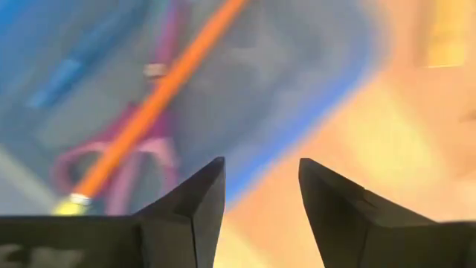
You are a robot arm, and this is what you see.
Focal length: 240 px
How far is it from the fingertips to the yellow highlighter located at x=447, y=47 (meters)? Just the number.
0.150

how much distance between gripper fingers and the orange pencil
(in meters) Just the number.
0.071

